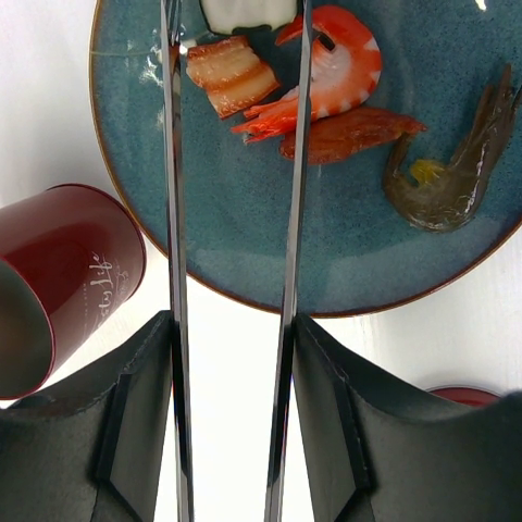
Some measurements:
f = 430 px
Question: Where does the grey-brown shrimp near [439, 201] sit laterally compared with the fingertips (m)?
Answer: 0.096 meters to the right or so.

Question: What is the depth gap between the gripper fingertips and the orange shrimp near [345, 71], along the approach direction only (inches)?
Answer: Roughly 4.2 inches.

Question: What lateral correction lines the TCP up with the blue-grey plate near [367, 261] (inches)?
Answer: 2.7 inches to the right, roughly.

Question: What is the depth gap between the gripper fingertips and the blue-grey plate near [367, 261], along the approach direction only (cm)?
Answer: Close to 6.2 centimeters.

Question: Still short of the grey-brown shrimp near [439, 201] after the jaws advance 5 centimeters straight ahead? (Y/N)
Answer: Y

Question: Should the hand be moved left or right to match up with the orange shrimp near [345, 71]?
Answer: Hmm, right.

